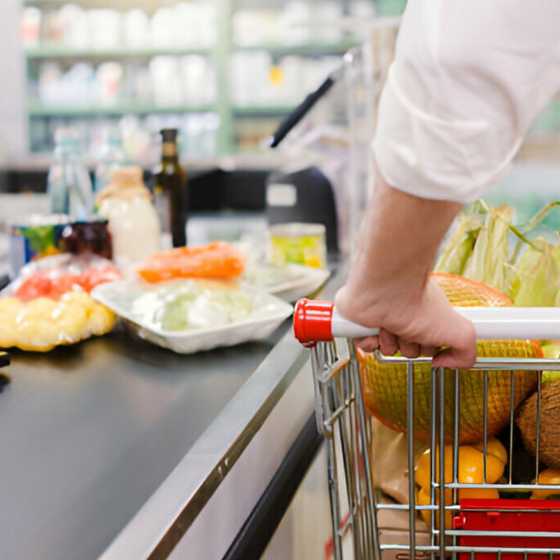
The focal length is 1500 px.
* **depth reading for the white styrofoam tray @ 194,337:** 179 cm
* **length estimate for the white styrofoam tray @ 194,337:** 23 cm
